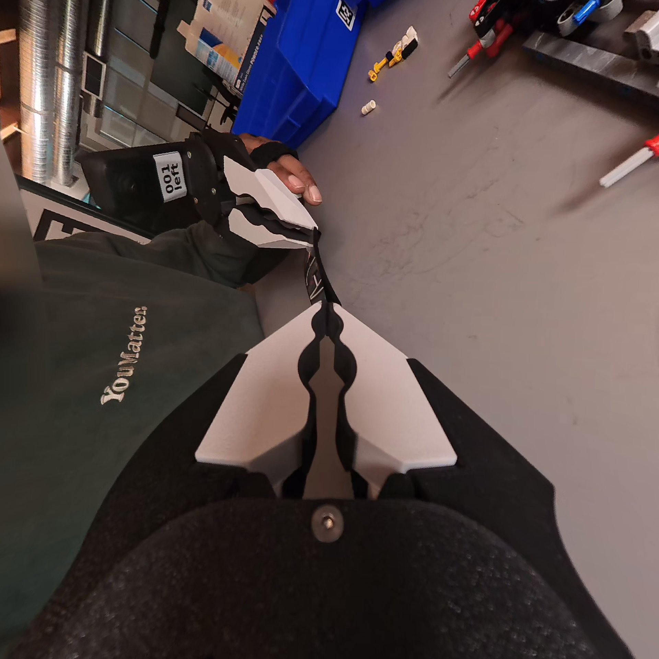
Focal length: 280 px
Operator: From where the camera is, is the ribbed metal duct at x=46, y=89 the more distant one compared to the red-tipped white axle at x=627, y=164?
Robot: yes
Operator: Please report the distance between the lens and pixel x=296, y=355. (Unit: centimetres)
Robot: 10cm
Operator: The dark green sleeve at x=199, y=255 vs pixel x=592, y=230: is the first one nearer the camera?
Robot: no
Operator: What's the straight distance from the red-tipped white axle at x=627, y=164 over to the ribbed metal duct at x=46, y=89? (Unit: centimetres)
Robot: 662cm
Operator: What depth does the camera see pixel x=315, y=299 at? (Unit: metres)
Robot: 0.17m
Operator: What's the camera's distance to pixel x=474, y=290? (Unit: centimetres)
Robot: 16cm
